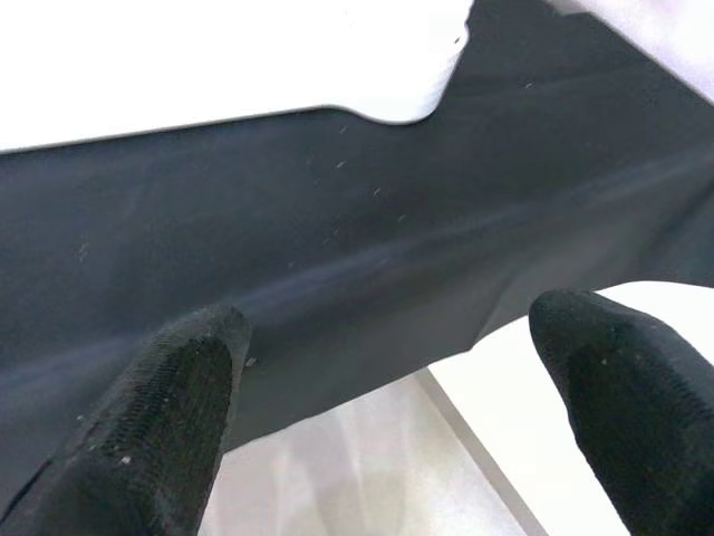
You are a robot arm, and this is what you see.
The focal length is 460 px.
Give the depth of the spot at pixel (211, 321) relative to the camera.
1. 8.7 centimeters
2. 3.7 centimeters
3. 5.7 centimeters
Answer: 1. 8.7 centimeters
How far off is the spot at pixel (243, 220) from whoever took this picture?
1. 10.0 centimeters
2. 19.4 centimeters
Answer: 2. 19.4 centimeters
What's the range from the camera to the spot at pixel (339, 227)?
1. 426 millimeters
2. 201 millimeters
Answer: 2. 201 millimeters
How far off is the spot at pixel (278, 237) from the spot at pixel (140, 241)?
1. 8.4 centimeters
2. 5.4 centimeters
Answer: 2. 5.4 centimeters
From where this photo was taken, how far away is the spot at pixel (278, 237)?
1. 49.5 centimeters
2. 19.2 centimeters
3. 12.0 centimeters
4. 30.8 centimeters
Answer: 2. 19.2 centimeters
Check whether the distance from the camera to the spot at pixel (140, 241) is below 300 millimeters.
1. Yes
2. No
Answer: 1. Yes
